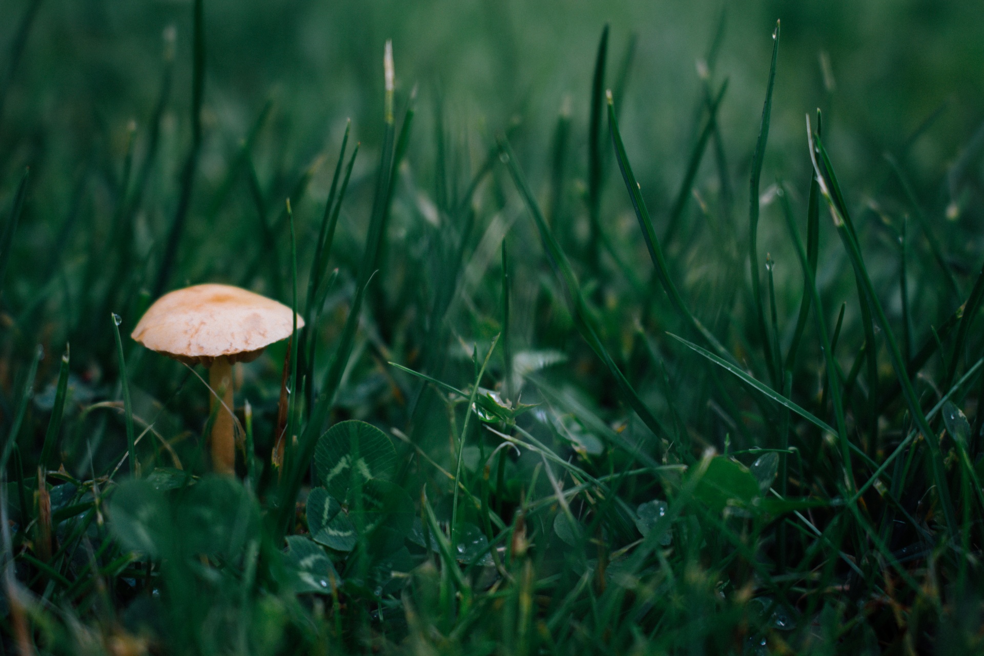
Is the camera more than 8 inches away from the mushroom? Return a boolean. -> false
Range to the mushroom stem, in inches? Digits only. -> 6.5
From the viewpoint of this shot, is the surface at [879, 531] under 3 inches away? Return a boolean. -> false
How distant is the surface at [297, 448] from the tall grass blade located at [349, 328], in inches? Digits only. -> 1.0
